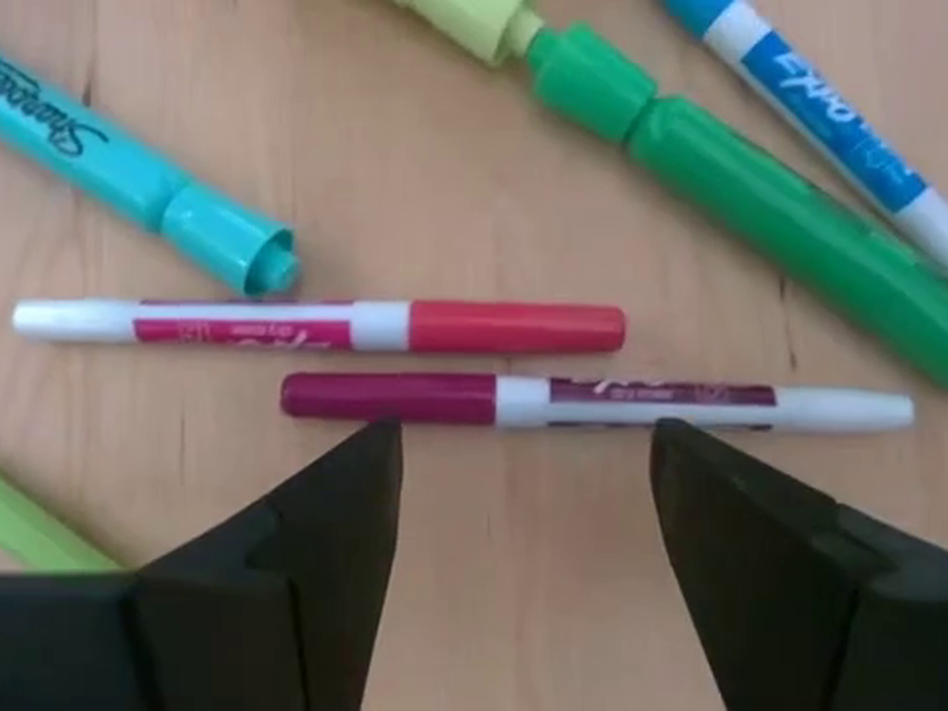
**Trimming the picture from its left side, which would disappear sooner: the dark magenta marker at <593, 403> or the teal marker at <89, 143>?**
the teal marker

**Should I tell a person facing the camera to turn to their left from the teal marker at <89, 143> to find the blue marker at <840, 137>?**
yes

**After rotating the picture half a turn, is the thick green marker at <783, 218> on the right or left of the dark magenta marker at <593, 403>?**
left

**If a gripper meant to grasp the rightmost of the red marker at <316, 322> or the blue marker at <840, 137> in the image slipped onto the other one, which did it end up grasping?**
the red marker

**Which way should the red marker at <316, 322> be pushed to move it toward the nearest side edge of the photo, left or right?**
left

